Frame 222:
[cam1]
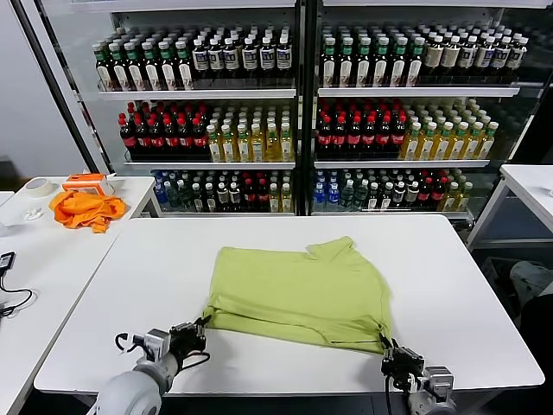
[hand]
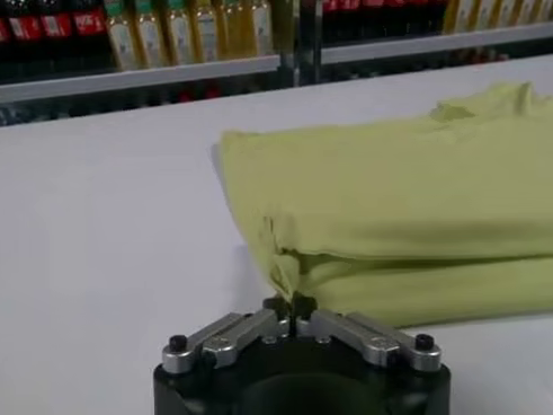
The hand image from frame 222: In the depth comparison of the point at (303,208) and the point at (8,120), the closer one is the point at (303,208).
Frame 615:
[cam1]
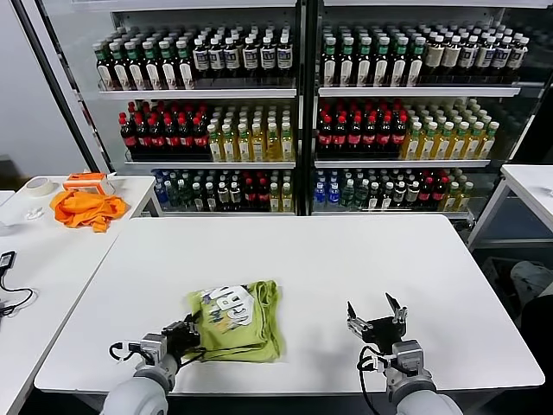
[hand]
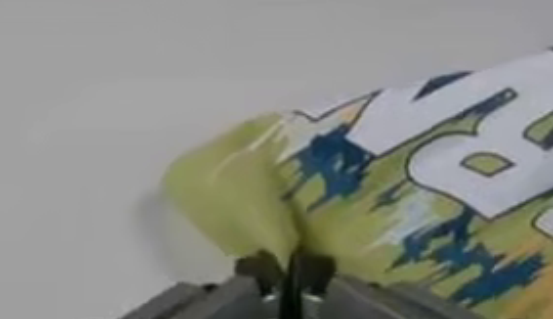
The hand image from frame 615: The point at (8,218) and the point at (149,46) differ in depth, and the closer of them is the point at (8,218).
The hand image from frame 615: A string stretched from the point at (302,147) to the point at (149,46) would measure 166 millimeters.
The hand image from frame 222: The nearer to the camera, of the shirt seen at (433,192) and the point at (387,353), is the point at (387,353).
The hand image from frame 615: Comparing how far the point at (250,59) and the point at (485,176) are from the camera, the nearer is the point at (485,176).
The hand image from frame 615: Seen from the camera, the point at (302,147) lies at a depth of 269 millimeters.
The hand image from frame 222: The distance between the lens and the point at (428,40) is 1111 millimeters.
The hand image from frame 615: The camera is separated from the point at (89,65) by 374 millimeters.
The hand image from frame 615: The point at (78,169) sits 295 millimeters from the camera.
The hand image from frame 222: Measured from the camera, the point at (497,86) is 526 millimeters away.
